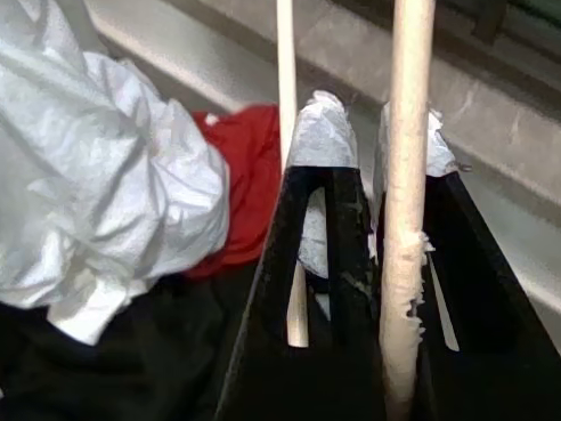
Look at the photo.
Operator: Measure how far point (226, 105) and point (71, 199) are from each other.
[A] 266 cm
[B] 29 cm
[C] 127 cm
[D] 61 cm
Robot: [D] 61 cm
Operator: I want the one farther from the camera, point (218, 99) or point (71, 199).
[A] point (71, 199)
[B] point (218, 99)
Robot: [B] point (218, 99)
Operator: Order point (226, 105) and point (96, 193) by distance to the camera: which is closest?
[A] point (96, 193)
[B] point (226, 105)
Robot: [A] point (96, 193)
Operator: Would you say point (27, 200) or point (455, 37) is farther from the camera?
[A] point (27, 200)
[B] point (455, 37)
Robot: [B] point (455, 37)
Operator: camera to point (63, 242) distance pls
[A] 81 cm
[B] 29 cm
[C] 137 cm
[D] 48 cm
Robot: [D] 48 cm
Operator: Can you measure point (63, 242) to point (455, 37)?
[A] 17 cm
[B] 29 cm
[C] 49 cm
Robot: [C] 49 cm
